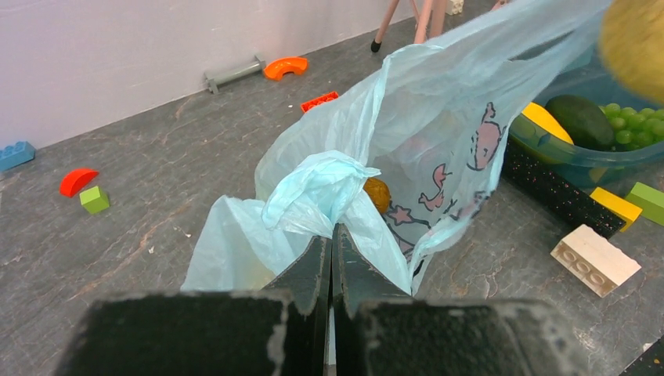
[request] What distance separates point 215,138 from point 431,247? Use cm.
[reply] 43.5 centimetres
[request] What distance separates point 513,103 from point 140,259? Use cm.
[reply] 44.1 centimetres
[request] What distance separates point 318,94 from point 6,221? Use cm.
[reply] 50.7 centimetres
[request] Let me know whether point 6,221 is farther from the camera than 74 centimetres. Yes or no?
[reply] no
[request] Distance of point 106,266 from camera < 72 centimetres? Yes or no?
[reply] yes
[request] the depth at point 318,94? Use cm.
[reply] 62.3 centimetres
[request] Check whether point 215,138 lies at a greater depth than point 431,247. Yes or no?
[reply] yes
